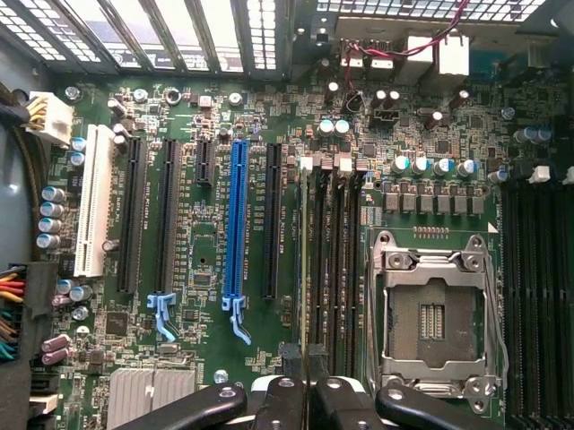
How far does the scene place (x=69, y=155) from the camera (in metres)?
0.212

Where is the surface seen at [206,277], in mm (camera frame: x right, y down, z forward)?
(-47, 34, 208)

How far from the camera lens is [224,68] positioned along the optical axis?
211 millimetres

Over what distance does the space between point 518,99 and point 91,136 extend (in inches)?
10.37

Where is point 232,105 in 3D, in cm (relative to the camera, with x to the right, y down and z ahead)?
(-3.3, -7.1, 21.8)

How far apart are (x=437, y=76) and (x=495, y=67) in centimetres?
5.4

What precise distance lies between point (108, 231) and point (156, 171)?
1.78 inches

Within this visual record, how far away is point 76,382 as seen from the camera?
20.0 centimetres

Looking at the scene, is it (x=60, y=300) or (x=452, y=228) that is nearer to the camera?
(x=60, y=300)

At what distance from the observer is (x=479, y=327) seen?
20.6 centimetres

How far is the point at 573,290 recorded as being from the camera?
21.2 centimetres

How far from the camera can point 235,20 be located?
163 mm

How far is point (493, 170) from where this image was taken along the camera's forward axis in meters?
0.218

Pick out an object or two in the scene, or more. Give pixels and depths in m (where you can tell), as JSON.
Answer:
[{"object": "ram", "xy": [303, 269]}, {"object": "CPU socket", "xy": [435, 313], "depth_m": 0.207}]

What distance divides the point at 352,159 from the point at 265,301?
0.330 feet

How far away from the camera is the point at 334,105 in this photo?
0.724 ft
